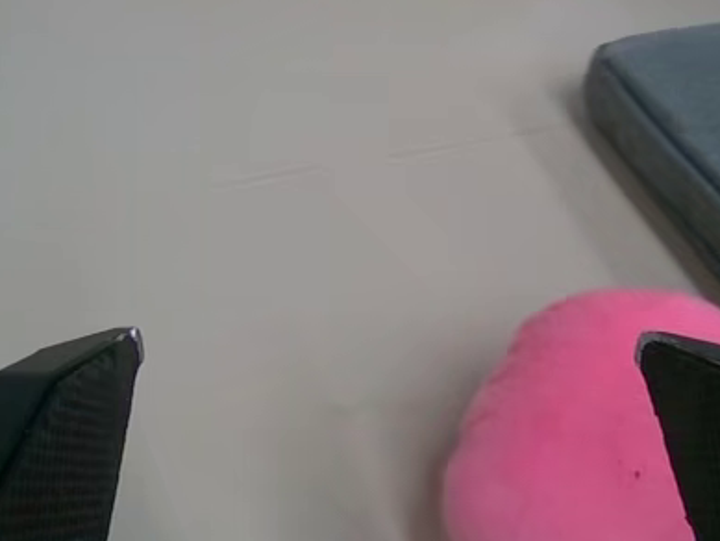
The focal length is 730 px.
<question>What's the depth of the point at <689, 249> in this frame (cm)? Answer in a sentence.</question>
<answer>The camera is 26.6 cm from the point at <689, 249>.</answer>
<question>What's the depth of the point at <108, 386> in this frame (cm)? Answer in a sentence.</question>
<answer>The camera is 8.7 cm from the point at <108, 386>.</answer>
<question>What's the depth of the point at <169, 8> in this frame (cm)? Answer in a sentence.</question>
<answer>The camera is 40.3 cm from the point at <169, 8>.</answer>
